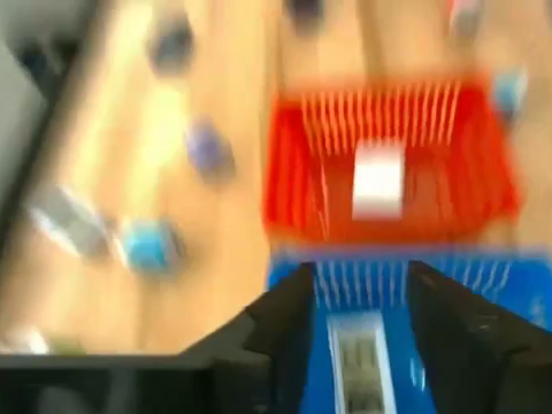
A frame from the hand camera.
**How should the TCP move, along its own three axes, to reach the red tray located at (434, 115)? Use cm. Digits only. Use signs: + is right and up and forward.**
6.9, 2.7, 19.3

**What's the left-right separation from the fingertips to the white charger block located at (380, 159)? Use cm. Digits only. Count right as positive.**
2.7

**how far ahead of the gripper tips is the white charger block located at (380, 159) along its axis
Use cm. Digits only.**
17.4

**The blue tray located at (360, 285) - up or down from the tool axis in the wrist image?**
down

